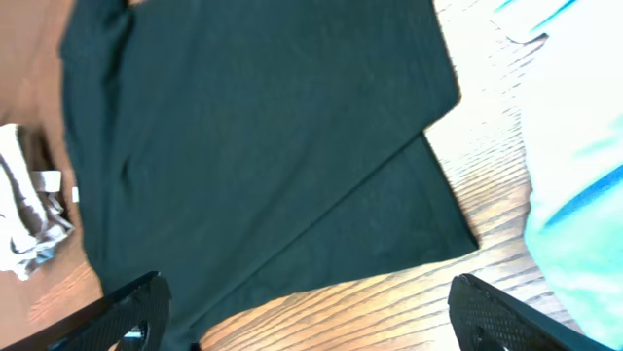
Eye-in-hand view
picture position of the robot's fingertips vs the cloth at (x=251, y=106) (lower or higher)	lower
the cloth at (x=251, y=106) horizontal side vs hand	left
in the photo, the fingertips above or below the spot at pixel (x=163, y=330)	above
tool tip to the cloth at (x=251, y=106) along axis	0.24 m
